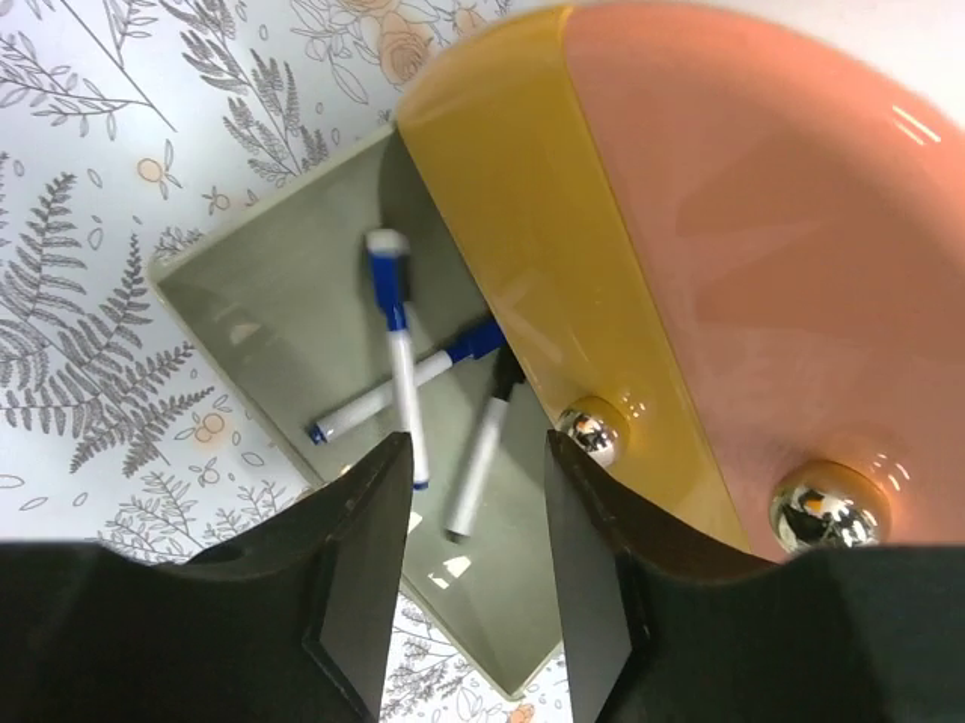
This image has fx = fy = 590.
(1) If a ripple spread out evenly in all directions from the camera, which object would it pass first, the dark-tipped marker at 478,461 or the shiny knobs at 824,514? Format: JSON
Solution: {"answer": "the shiny knobs"}
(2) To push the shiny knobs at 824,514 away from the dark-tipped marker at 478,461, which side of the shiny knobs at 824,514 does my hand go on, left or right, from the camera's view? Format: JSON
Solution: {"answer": "left"}
